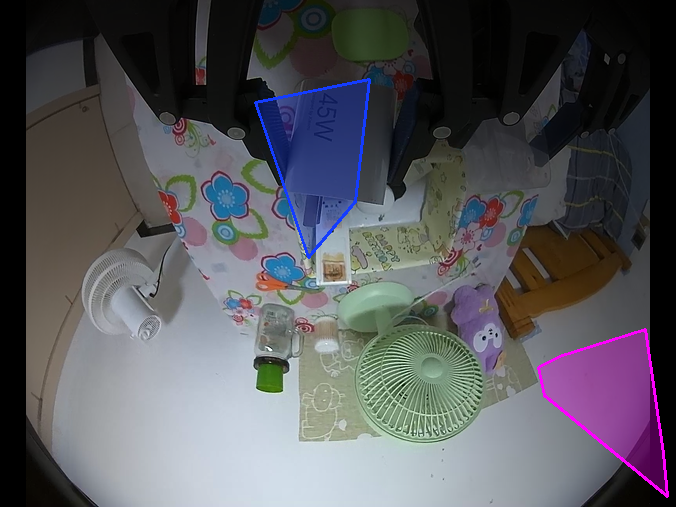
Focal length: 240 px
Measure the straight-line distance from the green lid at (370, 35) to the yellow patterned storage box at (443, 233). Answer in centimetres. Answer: Close to 27.2 cm.
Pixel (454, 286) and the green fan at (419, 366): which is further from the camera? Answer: That would be pixel (454, 286).
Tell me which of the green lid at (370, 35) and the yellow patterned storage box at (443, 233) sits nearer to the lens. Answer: The green lid is nearer.
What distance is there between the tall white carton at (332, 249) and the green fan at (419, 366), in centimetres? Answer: Somewhere around 20.6 cm.
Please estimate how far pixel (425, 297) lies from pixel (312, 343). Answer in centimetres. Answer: It comes to 29.9 cm.
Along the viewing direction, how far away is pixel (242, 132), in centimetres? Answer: I'd say 7.3 cm.
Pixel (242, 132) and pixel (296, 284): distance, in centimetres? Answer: That's roughly 41.1 cm.
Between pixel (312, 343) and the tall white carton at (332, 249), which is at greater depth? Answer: Pixel (312, 343) is the more distant one.
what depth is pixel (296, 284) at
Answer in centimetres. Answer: Roughly 46.1 cm.
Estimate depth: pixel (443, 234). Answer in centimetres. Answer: Looks like 30.4 cm.
